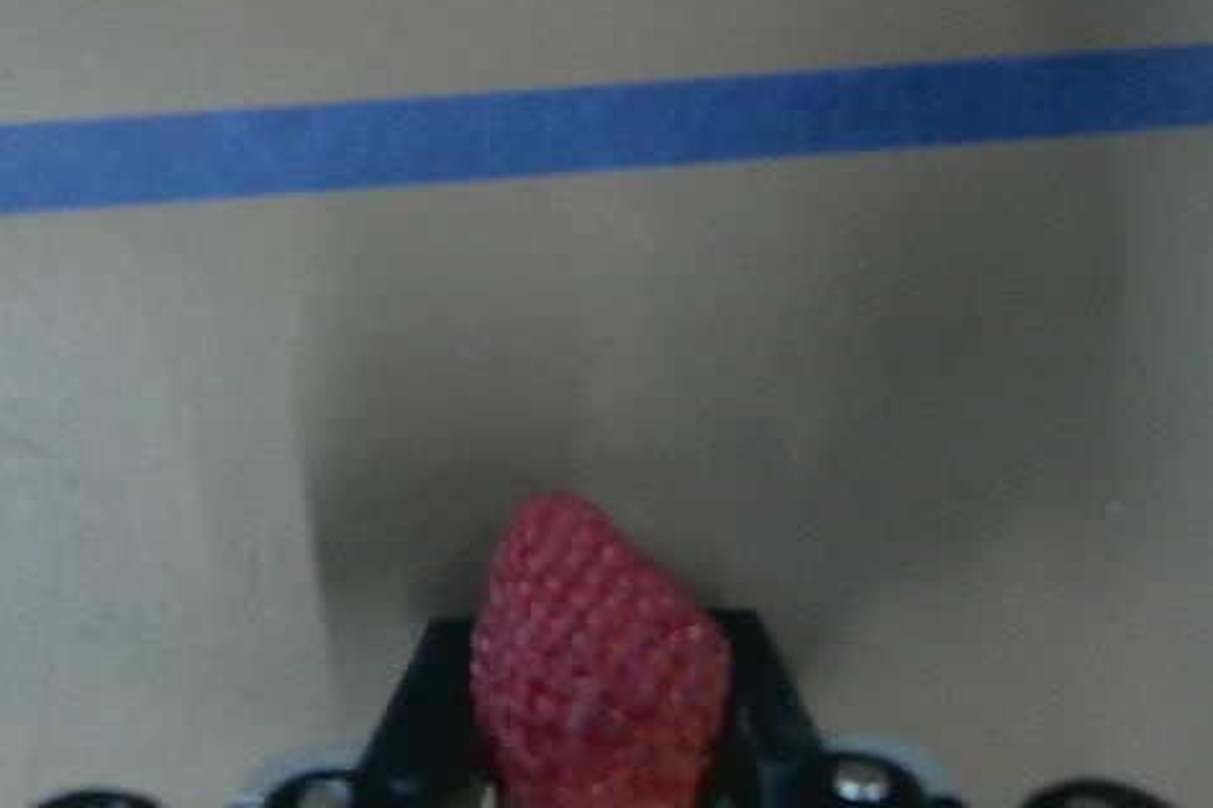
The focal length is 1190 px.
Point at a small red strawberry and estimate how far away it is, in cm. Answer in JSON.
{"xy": [601, 670], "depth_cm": 12.8}
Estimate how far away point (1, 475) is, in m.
0.143
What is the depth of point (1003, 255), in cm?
14.9
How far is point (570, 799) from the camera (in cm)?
12.5
